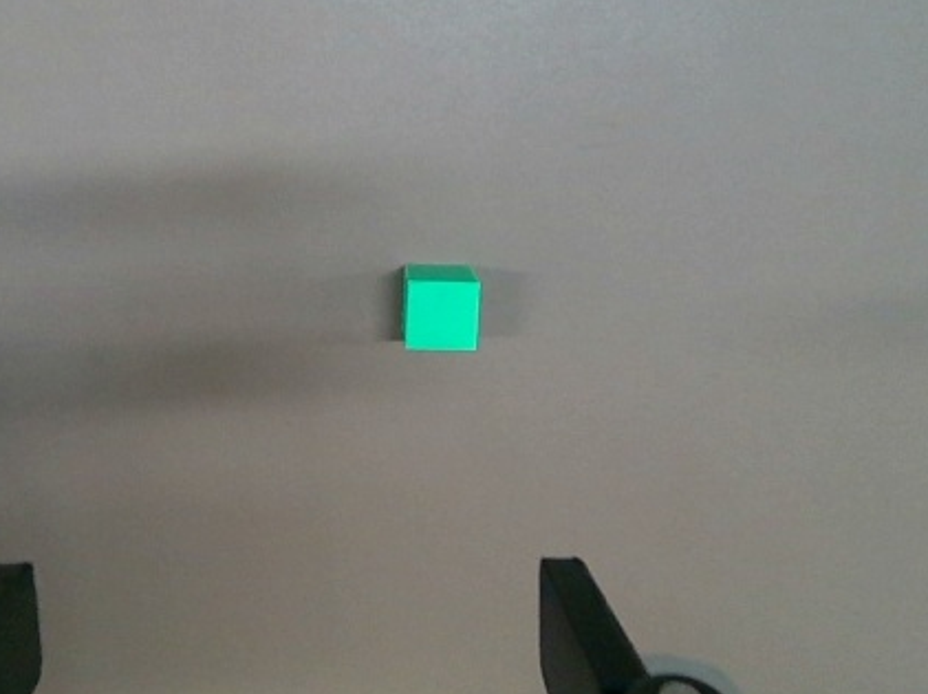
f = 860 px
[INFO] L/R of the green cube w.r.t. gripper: right
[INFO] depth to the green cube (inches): 16
